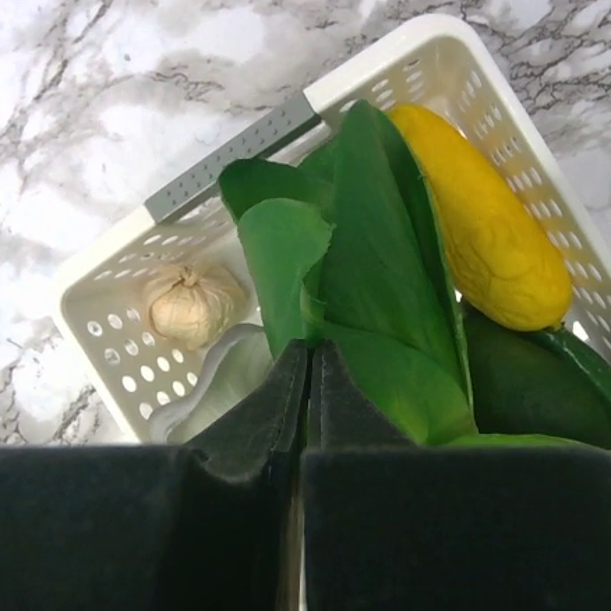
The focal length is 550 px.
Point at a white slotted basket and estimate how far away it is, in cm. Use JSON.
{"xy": [375, 60], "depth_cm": 20.6}
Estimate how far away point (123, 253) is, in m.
0.23
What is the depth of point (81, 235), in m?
0.32
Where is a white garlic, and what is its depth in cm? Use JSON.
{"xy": [193, 303], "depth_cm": 26.8}
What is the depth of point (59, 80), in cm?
31.4
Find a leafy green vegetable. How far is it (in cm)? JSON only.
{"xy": [370, 249], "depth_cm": 16.3}
